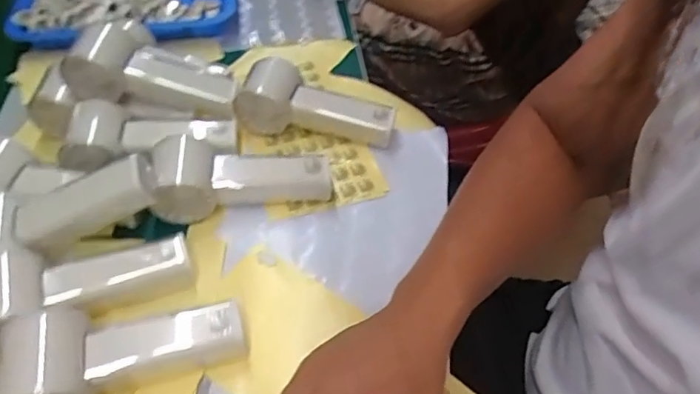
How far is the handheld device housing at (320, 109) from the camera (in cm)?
52.5
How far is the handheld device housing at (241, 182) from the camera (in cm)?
46.2
